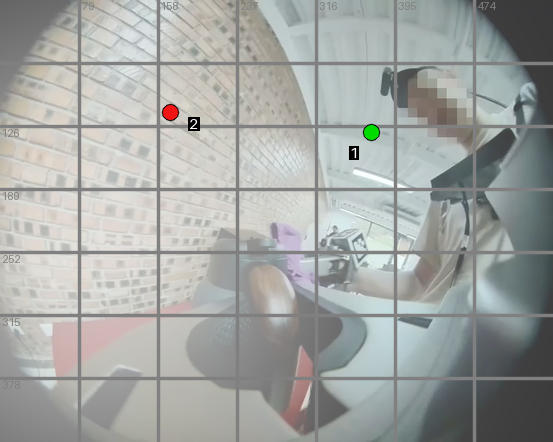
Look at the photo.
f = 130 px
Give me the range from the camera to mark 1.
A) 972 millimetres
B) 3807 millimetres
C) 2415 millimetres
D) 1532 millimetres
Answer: D
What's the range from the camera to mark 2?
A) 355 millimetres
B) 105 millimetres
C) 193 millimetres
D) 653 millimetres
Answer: A
